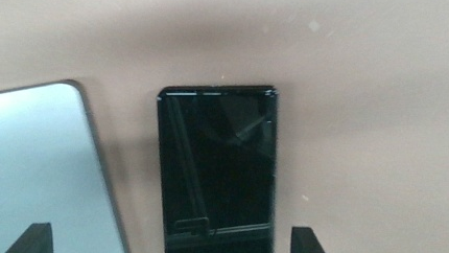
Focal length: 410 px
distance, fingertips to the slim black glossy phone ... 87 millimeters
